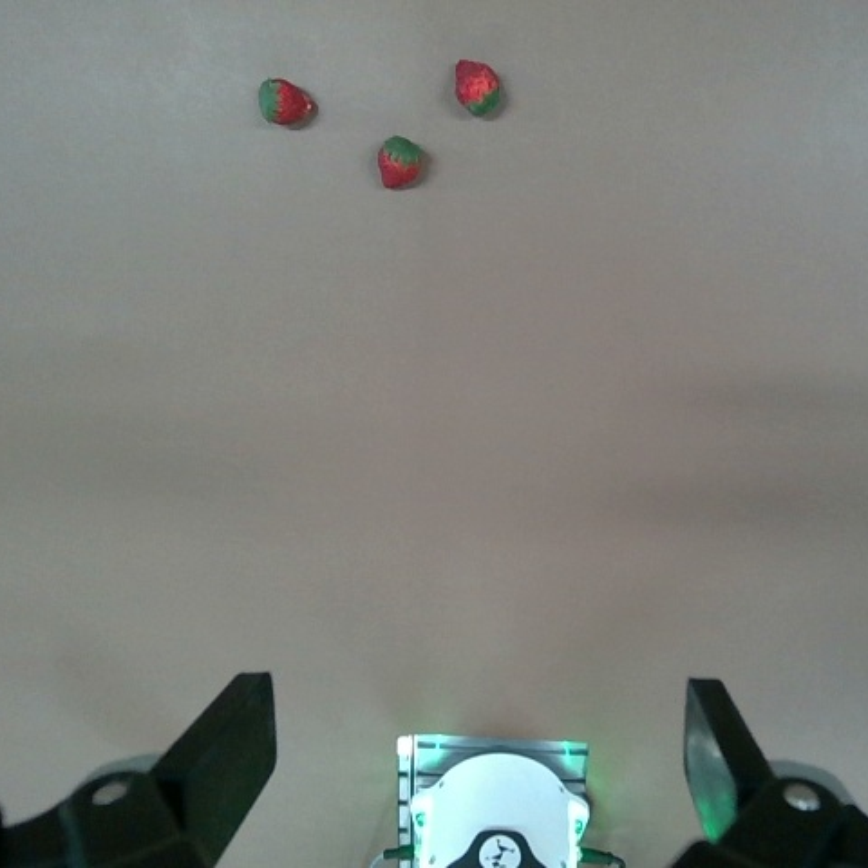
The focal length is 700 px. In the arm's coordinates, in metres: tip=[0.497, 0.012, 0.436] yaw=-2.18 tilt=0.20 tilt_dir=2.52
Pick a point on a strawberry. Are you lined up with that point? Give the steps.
Strawberry: at (402, 158)
Where the gripper would land: (514, 346)
Error right in the image: about -0.079 m
Error up in the image: about 0.146 m
Image right, in the arm's axes = (cos(yaw), sin(yaw)) = (cos(-2.18), sin(-2.18)) = (-0.572, -0.820)
Image up, in the arm's axes = (-sin(yaw), cos(yaw)) = (0.820, -0.572)
Move = error right * image right + error up * image up = -0.079 * (-0.572, -0.820) + 0.146 * (0.820, -0.572) = (0.165, -0.019) m
Target = tip + move = (0.497, 0.012) + (0.165, -0.019) = (0.662, -0.007) m
Length of the move = sqrt(0.165^2 + (-0.019)^2) = 0.166 m
Lined up (within 0.02 m)? 0.166 >= 0.02, so no
